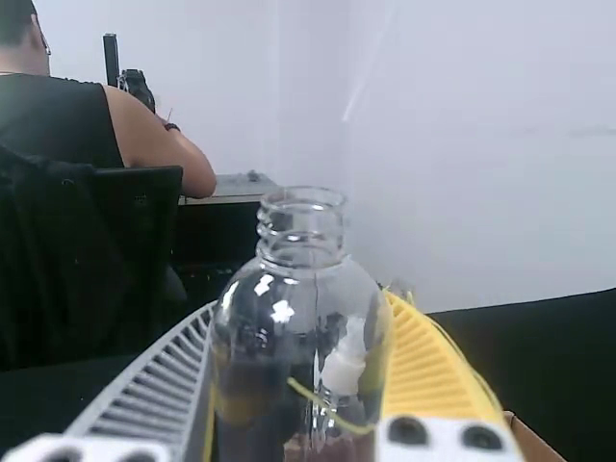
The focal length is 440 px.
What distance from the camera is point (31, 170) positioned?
0.525m

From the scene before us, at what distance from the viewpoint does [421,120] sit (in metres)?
1.229

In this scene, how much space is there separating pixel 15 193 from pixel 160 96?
150.3 cm

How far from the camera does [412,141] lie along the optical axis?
49.95 inches

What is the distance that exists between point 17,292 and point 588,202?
2.997 feet

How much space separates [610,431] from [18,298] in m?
0.642

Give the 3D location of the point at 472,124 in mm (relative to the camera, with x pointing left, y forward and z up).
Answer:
(-420, 1054, 242)

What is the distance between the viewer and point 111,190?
0.584 meters

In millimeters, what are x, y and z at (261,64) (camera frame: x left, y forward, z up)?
(154, 1920, 703)

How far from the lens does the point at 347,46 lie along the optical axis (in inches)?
62.07

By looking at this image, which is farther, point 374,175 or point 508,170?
point 374,175

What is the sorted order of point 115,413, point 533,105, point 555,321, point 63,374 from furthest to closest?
point 533,105
point 555,321
point 63,374
point 115,413

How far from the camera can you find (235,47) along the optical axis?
6.239 feet

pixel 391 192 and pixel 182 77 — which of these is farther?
pixel 182 77

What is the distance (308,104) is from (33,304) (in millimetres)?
1438

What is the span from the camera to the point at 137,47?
6.089 ft

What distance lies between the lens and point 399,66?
4.310 feet
